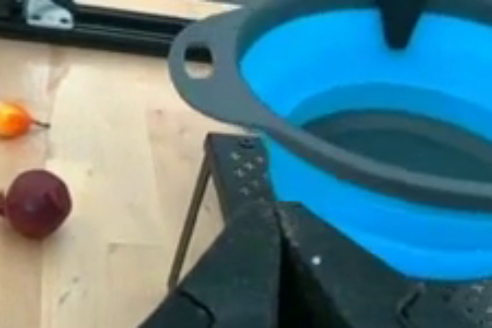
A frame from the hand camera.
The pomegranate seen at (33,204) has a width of five centimetres.
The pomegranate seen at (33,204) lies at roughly fifty centimetres from the camera.
